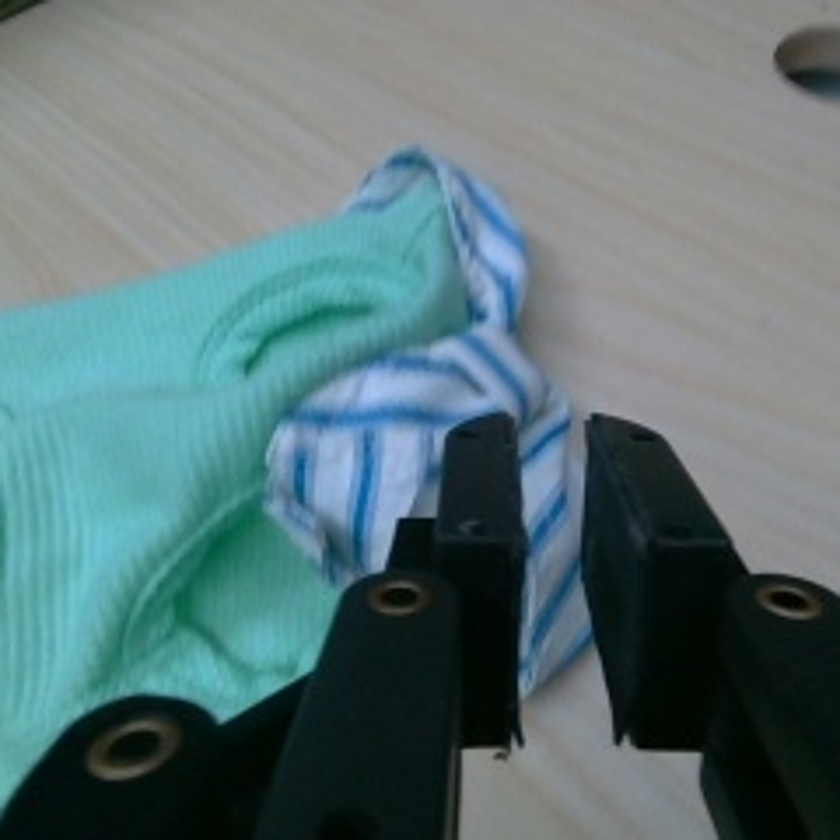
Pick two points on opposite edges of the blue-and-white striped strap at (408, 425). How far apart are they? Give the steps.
Actual size ≈ 7.3 cm
Edge pixels: (273, 434), (570, 415)
Size in pixels = √((570 - 273)² + (434 - 415)²) = 298 px
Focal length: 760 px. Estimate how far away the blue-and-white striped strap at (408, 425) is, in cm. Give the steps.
Depth = focal length × actual size / size in pixels = 760 × 7.3 / 298 = 18.6 cm
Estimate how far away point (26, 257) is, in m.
0.25
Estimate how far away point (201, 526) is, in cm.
18.0
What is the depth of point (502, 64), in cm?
29.0
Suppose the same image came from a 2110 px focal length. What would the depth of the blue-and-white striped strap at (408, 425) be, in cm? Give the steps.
Depth = focal length × actual size / size in pixels = 2110 × 7.3 / 298 = 51.7 cm
